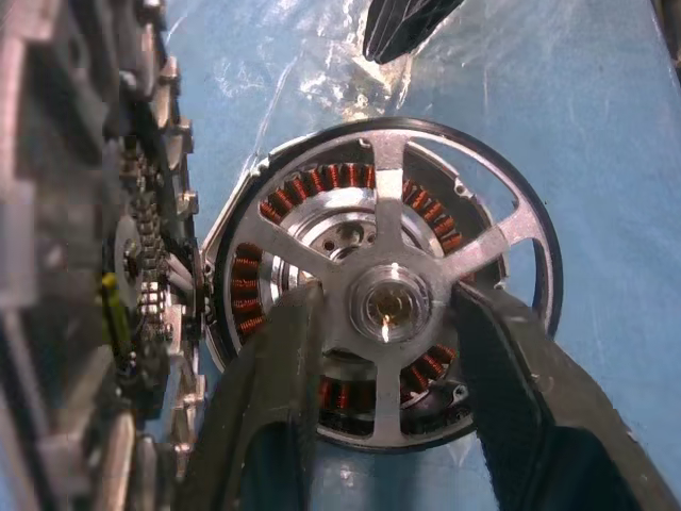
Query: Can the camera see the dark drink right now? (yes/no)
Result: No.
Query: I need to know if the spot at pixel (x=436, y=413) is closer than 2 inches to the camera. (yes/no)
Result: No.
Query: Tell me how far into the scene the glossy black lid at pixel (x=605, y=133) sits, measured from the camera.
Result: Not in view.
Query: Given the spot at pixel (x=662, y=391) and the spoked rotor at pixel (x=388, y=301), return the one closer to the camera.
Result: The spoked rotor at pixel (x=388, y=301).
